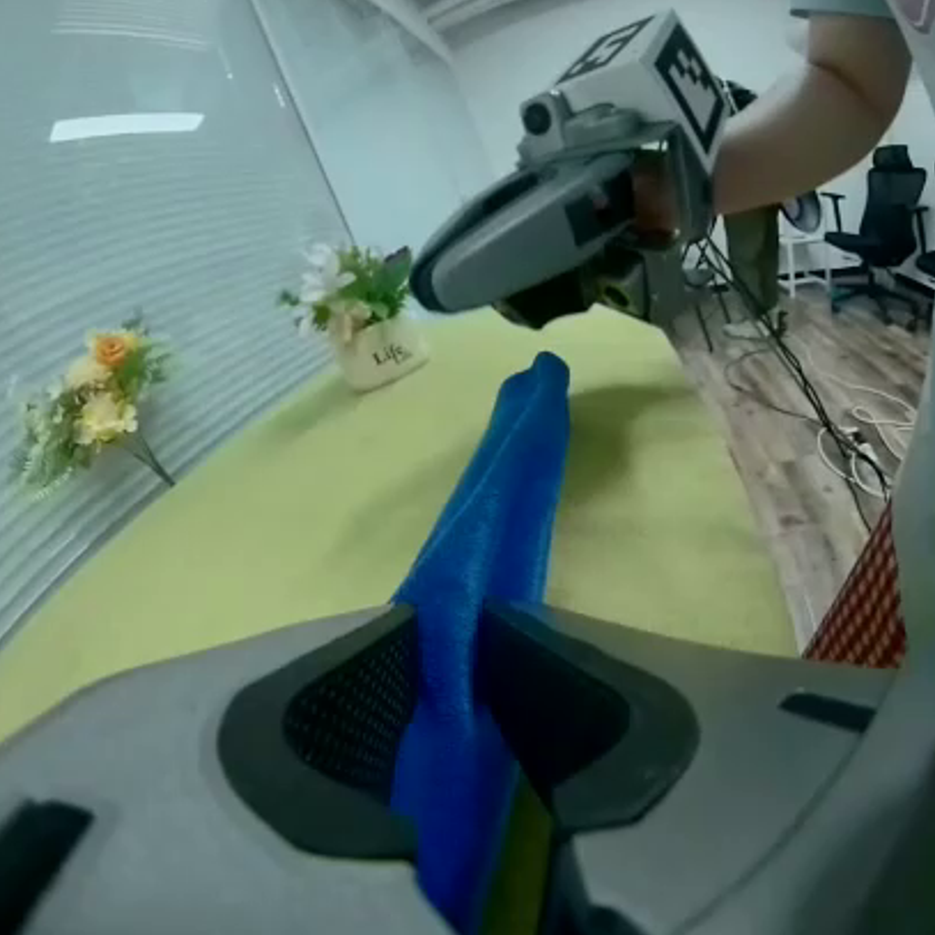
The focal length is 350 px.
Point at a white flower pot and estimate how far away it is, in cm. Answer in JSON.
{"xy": [389, 350], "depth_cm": 43.7}
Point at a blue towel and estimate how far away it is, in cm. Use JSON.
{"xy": [485, 545], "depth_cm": 12.3}
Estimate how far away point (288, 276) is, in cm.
67.2
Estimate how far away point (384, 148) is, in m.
1.054
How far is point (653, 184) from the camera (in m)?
0.123
